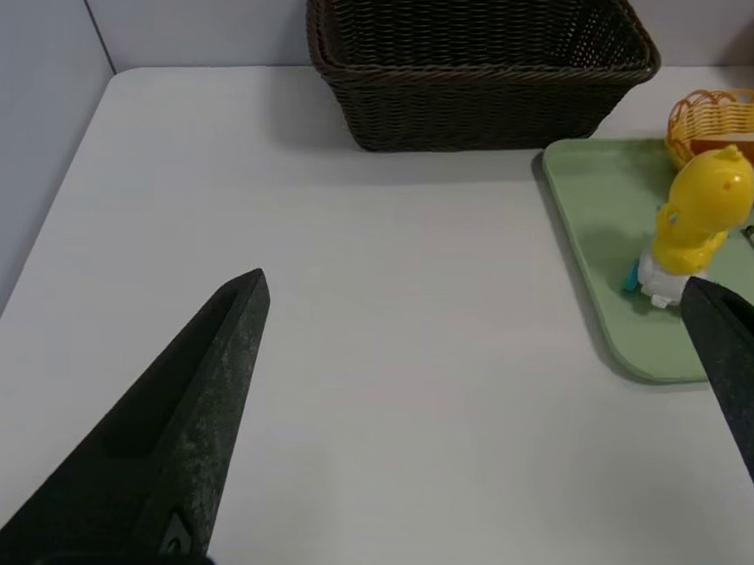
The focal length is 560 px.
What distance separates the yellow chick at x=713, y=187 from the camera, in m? 0.348 m
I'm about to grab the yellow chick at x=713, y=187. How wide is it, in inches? 1.8 in
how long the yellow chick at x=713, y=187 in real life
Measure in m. 0.086 m
